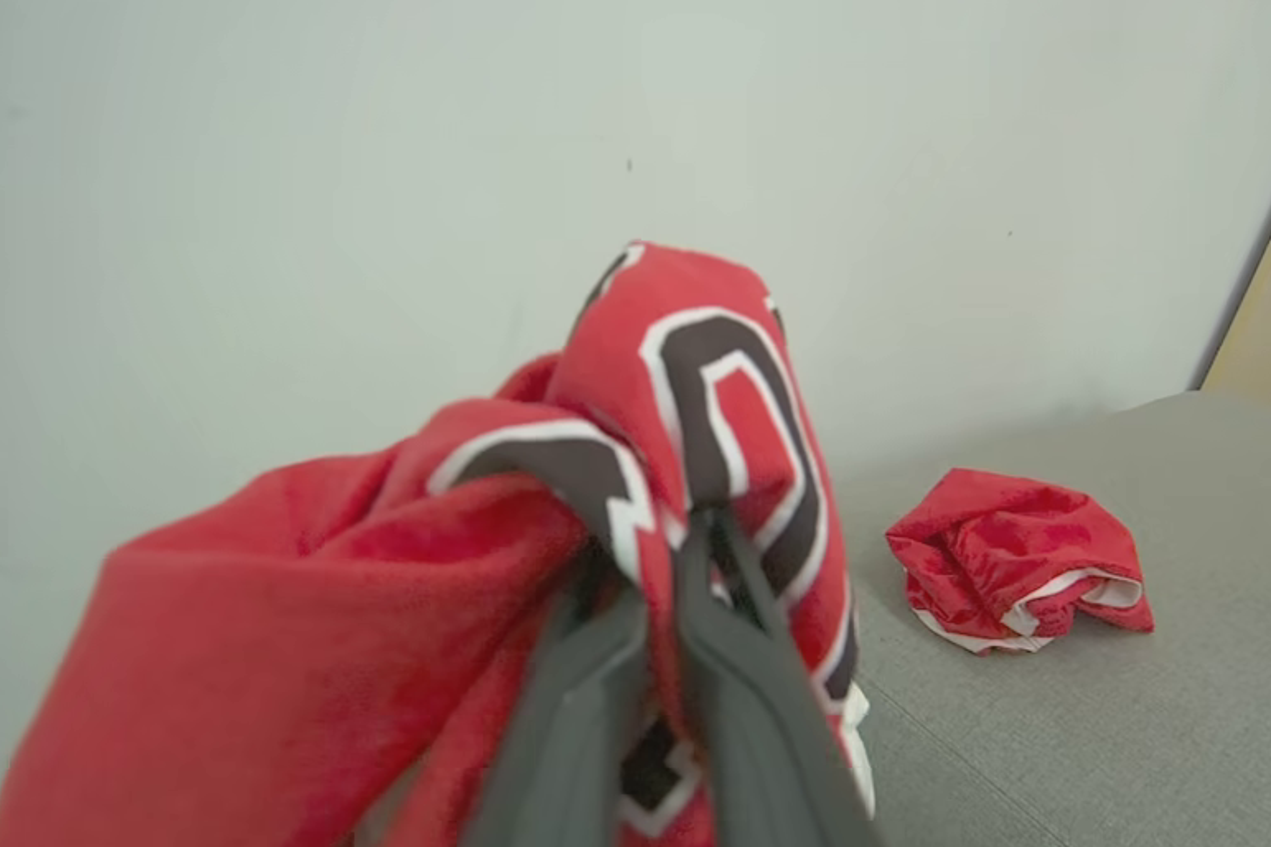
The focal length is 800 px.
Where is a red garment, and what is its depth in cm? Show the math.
Pixel: (1017, 554)
Endpoints: (906, 574), (1129, 536)
Size in the image = √((1129 − 906)² + (574 − 536)²) = 226 px
Actual size ≈ 14.5 cm
Depth = focal length × actual size ÷ size in the image = 800 × 14.5 ÷ 226 = 51.3 cm
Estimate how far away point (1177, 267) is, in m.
1.285
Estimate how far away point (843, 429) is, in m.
0.903
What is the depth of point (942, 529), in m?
0.570
